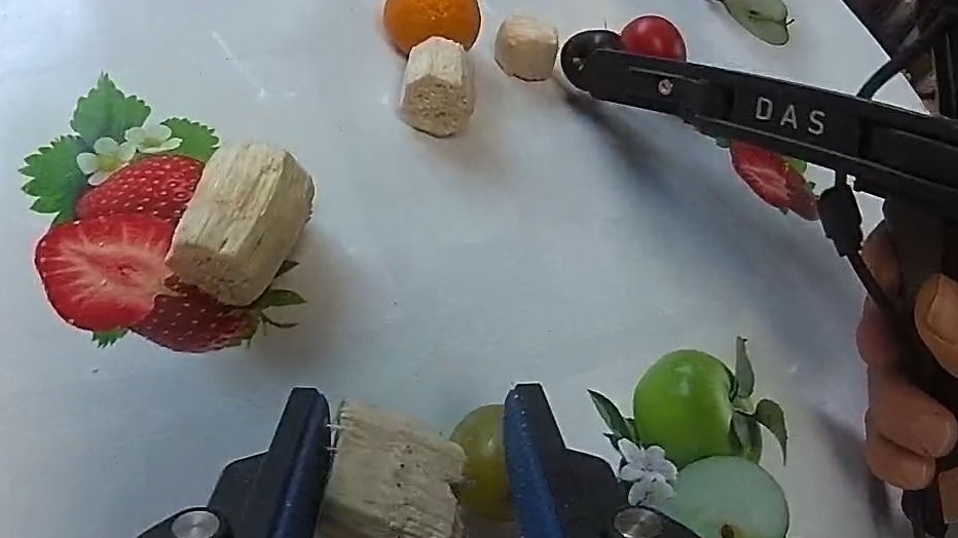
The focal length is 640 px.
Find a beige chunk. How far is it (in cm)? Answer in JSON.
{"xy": [242, 224], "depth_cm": 13.8}
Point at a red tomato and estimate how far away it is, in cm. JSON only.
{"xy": [648, 34], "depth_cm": 25.5}
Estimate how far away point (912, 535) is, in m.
0.174
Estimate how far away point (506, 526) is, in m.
0.139
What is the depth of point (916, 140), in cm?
11.5
